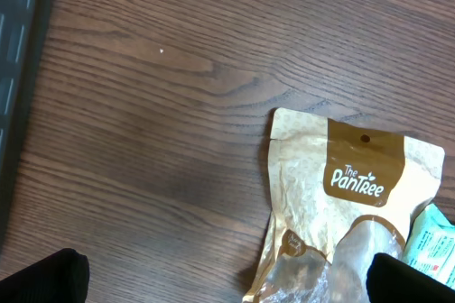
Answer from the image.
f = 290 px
left or right for the brown snack pouch seen at (354, 175) The brown snack pouch seen at (354, 175)? right.
How far in front of the end effector tip, along its axis, is the brown snack pouch seen at (354, 175)? No need to be exact. I'd say 130mm.
